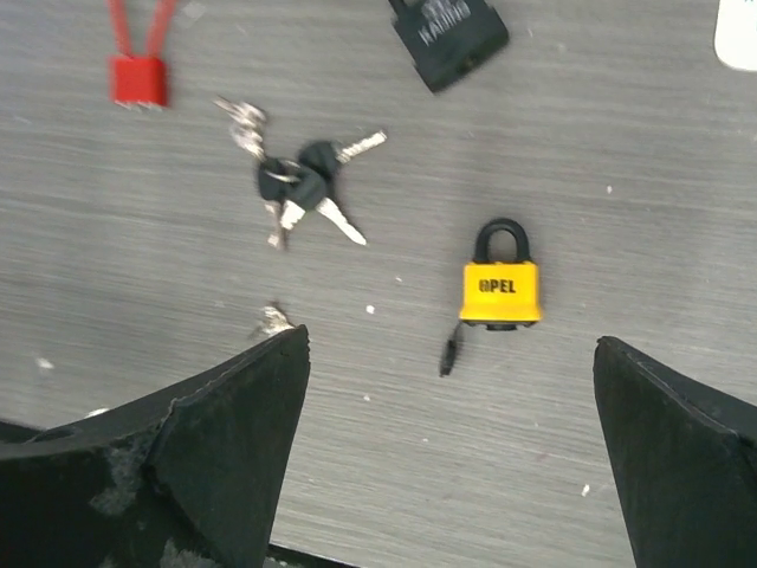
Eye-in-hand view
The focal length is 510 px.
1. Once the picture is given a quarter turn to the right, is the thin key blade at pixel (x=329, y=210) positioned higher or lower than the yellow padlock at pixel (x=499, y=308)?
higher
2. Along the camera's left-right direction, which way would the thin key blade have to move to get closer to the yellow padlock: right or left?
right
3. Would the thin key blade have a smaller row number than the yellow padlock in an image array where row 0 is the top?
yes
